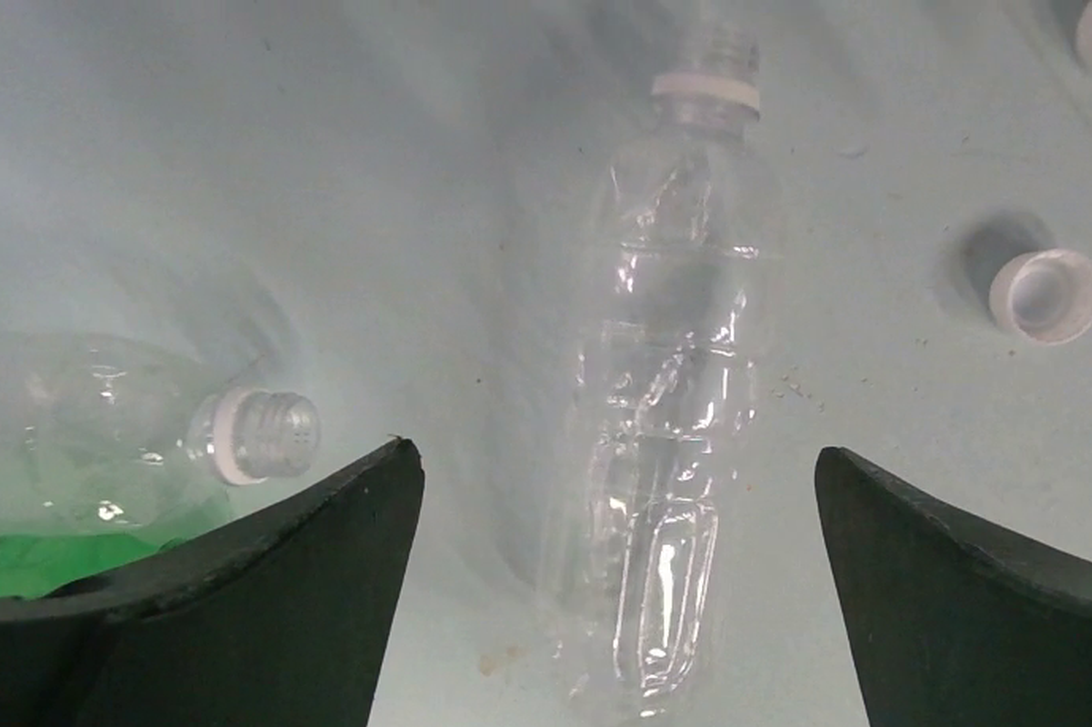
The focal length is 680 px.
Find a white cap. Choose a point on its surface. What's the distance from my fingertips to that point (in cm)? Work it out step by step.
Where the fingertips would meet: pixel (613, 463), depth ≈ 14.9 cm
White cap: pixel (1046, 293), depth ≈ 22.9 cm
Forward = object depth − fingertip depth = 22.9 − 14.9 = 8.0 cm
Right of the fingertips ≈ 14.5 cm
Down from the fingertips ≈ -4.7 cm
Straight-line distance = √(forward² + right² + down²) = √(8.0² + 14.5² + (-4.7)²) = 17.2 cm
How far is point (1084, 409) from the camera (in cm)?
24.0
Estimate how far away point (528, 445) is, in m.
0.25
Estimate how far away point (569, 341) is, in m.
0.24
